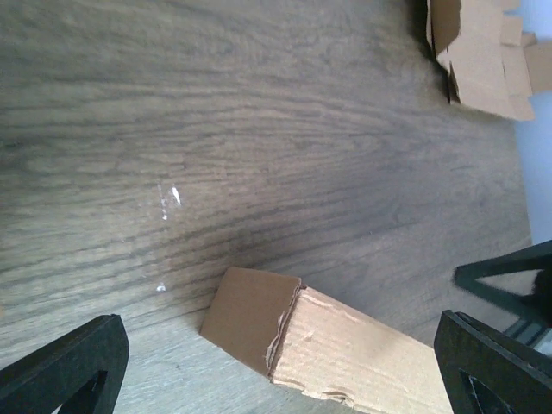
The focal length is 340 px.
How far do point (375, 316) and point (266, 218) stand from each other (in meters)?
0.161

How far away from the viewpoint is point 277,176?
28.7 cm

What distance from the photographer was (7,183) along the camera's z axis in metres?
0.183

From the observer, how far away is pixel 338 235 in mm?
322

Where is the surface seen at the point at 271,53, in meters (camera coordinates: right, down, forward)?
(-0.007, -0.138, 0.295)

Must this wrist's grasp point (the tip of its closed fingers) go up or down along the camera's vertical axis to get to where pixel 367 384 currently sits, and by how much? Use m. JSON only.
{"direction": "down", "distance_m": 0.068}

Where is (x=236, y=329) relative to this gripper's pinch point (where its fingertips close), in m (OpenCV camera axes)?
(-0.026, 0.036, 0.105)

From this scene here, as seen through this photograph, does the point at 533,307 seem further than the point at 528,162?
No

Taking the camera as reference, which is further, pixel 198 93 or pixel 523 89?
pixel 523 89

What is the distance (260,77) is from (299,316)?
20.3cm

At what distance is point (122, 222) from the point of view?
215 mm

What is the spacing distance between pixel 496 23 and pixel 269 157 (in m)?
0.524

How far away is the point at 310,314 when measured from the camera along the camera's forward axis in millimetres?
179

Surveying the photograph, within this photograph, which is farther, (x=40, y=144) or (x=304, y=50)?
(x=304, y=50)

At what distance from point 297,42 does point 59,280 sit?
27.3 centimetres

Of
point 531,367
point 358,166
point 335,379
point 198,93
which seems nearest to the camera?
point 531,367

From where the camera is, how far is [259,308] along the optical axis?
19.3 centimetres

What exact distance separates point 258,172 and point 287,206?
1.54 inches

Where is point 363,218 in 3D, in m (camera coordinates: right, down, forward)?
(0.086, 0.009, 0.344)

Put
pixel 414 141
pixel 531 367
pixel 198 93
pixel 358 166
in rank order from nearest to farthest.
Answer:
pixel 531 367 < pixel 198 93 < pixel 358 166 < pixel 414 141

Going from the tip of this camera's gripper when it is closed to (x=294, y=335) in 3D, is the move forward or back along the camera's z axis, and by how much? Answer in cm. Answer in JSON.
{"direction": "forward", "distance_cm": 7.7}

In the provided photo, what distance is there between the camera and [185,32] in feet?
0.823

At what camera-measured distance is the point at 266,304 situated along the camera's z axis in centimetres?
19.0

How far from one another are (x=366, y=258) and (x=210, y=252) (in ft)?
0.553

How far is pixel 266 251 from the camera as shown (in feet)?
0.900

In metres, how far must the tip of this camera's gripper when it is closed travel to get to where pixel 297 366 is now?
0.088

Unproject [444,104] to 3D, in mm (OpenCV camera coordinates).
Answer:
(225, -143, 456)
